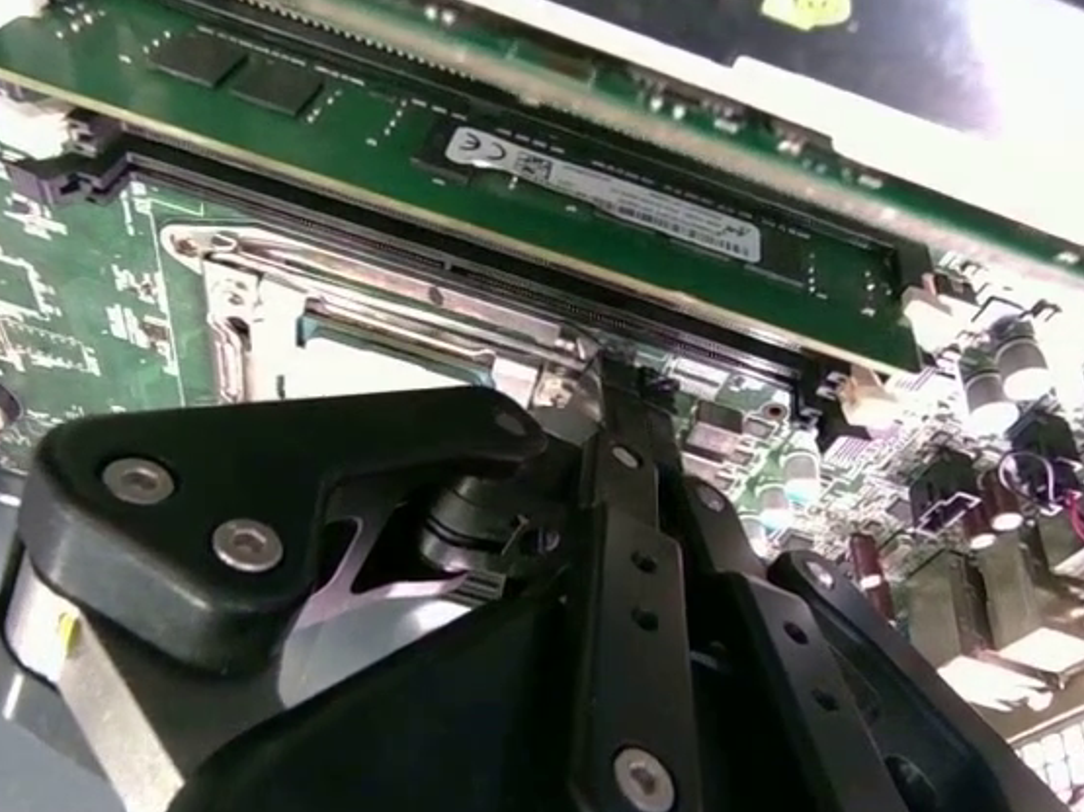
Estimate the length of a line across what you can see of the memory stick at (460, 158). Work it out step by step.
Physical size ≈ 12.5 cm
Edges: (70, 29), (900, 305)
Size in the image = √((900 - 70)² + (305 - 29)²) = 875 px
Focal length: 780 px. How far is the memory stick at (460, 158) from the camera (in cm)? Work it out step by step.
Distance from the camera = focal length · physical size / size in the image = 780 · 12.5 / 875 = 11.1 cm
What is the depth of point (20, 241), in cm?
16.3
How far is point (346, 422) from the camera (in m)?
0.095
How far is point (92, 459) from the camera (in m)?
0.071
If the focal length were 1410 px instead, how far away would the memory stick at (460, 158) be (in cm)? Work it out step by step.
Distance from the camera = focal length · physical size / size in the image = 1410 · 12.5 / 875 = 20.1 cm
